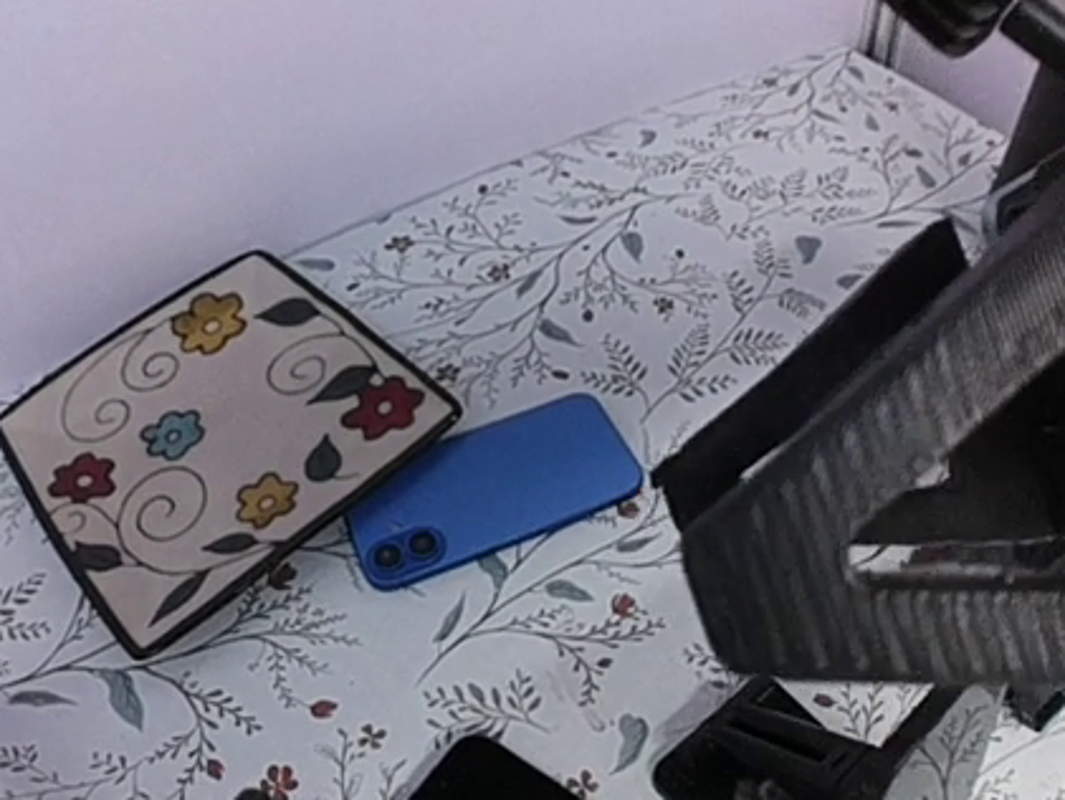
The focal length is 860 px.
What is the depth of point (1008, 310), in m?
0.064
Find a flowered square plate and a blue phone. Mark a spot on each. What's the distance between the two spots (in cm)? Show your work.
Flowered square plate: pixel (231, 418), depth ≈ 46.5 cm
Blue phone: pixel (507, 482), depth ≈ 43.0 cm
Difference in the image plane ≈ 15.7 cm
Depth difference = 46.5 − 43.0 = 3.5 cm
Total distance = √(difference in the image plane² + depth difference²) = √(15.7² + 3.5²) = 16.1 cm
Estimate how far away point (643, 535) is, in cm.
41.2
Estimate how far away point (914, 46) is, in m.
0.722
